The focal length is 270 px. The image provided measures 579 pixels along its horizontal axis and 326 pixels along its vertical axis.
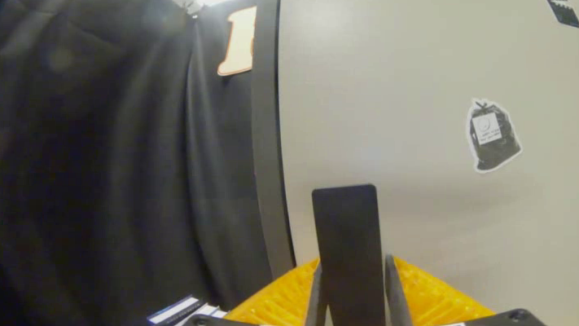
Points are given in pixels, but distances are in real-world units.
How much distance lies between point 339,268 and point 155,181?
0.713 meters

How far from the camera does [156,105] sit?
742 mm

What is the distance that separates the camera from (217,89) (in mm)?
839

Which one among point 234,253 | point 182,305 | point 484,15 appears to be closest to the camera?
point 484,15

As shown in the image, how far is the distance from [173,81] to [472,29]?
0.890 metres

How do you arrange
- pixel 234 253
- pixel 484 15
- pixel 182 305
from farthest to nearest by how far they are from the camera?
pixel 234 253, pixel 182 305, pixel 484 15

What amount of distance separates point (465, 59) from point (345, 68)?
86 mm

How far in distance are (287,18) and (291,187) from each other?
0.127 meters

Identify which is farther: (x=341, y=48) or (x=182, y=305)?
(x=182, y=305)

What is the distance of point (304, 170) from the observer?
6.07 inches

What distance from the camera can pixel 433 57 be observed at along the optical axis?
144 millimetres

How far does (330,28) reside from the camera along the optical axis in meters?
0.154

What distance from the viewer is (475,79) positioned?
0.140 meters

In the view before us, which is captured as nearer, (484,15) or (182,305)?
(484,15)

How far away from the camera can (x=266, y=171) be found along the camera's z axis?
0.156 m

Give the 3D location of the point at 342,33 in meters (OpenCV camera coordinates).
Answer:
(0.030, -0.097, 0.153)

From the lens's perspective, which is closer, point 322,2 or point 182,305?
point 322,2

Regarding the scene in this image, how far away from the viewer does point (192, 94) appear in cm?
85.9

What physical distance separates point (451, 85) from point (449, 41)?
0.134 ft

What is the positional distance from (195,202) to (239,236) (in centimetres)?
18.5

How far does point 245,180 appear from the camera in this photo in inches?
31.06

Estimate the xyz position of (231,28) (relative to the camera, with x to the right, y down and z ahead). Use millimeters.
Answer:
(-249, -556, 863)

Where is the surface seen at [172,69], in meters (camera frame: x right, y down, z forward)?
(-0.428, -0.350, 0.814)
